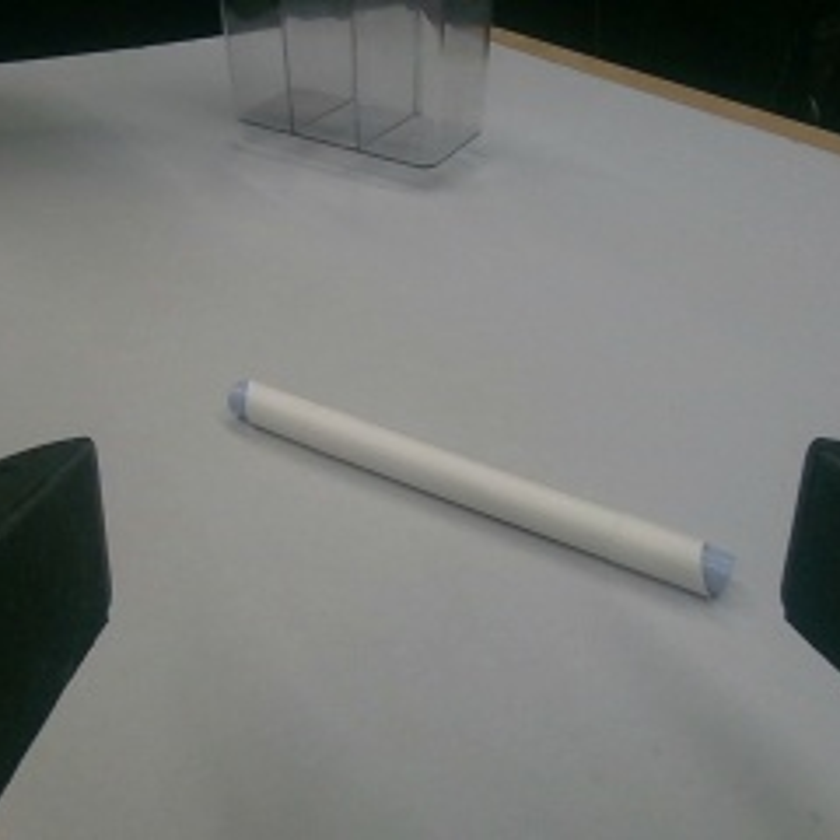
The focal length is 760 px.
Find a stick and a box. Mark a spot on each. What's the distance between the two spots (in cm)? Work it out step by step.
Stick: at (481, 484), depth ≈ 20.3 cm
Box: at (358, 78), depth ≈ 38.6 cm
Difference in the image plane ≈ 19.4 cm
Depth difference = 38.6 - 20.3 = 18.3 cm
Straight-line distance = √(difference in the image plane² + depth difference²) = √(19.4² + 18.3²) = 26.7 cm
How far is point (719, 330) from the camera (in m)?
0.285
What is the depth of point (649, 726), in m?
0.160
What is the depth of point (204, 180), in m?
0.380
